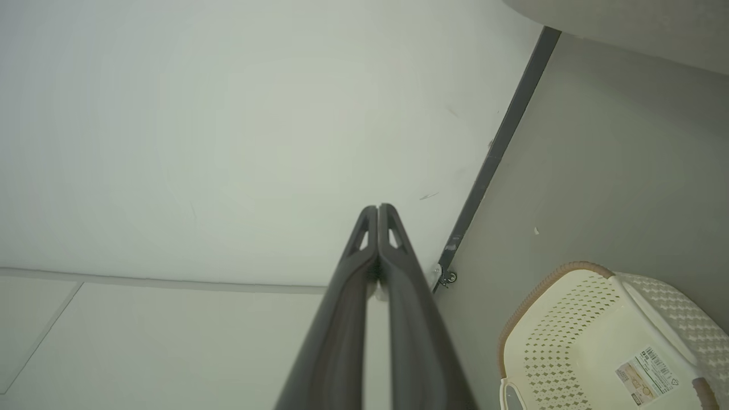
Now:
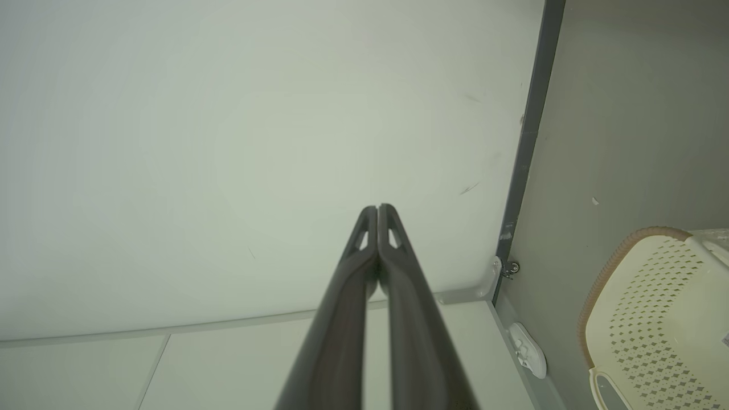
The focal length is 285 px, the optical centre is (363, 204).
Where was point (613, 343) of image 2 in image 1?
[525, 358]
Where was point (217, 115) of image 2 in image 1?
[191, 56]
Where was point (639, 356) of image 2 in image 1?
[545, 374]
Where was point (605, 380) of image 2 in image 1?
[513, 390]
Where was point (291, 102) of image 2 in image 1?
[277, 65]
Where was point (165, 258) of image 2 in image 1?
[94, 198]
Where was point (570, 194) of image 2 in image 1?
[517, 220]
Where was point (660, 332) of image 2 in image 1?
[566, 356]
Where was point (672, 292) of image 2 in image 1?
[584, 323]
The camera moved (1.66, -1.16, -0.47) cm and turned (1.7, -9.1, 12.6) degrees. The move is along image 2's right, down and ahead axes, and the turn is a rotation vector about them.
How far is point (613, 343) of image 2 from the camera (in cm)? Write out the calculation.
Match in image 1: (525, 358)
Lens distortion: too large to triangulate
Depth: about 42.2 cm
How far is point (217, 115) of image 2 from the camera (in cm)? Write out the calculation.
Match in image 1: (191, 56)
Lens distortion: small
With the camera's turn undone = (191, 56) rotated by (-1.7, 9.1, -12.6) degrees = (225, 111)
Shift in x = 225 - 217 = 8 px, too small to triangulate
Depth: about 60.5 cm
